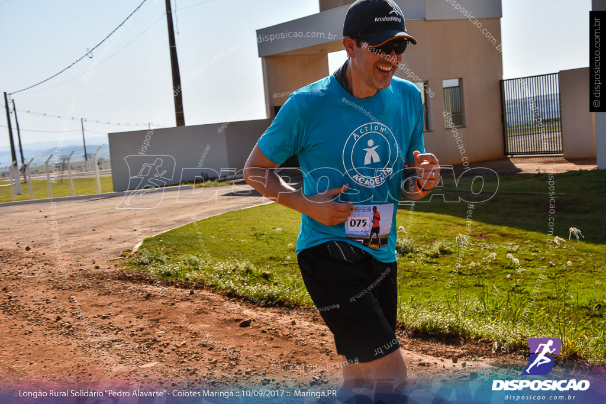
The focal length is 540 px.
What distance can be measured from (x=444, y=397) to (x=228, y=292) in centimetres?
313

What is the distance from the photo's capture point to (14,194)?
2159 cm

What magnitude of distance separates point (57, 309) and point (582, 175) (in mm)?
10234

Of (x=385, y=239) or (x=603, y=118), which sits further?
(x=603, y=118)

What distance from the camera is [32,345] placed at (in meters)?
4.38

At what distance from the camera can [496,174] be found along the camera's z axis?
14.3 metres

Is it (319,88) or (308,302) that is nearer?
(319,88)

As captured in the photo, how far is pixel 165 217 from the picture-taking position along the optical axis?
37.8 ft

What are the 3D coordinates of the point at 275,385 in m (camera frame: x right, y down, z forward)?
(-0.18, 1.17, 3.45)

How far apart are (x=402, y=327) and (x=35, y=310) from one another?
11.7 ft

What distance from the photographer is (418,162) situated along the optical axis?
253 cm

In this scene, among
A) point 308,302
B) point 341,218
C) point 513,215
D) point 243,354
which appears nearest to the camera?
point 341,218

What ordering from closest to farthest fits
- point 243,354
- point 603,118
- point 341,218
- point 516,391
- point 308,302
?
point 341,218 < point 516,391 < point 243,354 < point 308,302 < point 603,118

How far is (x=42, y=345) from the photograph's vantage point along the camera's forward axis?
4.35 metres

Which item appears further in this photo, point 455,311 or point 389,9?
point 455,311

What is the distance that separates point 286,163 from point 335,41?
5789mm

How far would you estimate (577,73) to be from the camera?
53.3ft

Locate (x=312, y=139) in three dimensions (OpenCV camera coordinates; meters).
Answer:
(0.04, -0.28, 2.42)

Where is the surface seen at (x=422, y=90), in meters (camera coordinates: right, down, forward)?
(3.86, -3.60, 17.39)

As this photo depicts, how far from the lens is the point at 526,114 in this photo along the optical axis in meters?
18.5

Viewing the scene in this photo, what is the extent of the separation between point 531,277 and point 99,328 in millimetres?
4150

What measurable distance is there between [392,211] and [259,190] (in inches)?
24.9

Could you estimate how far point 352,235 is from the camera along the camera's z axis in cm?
243
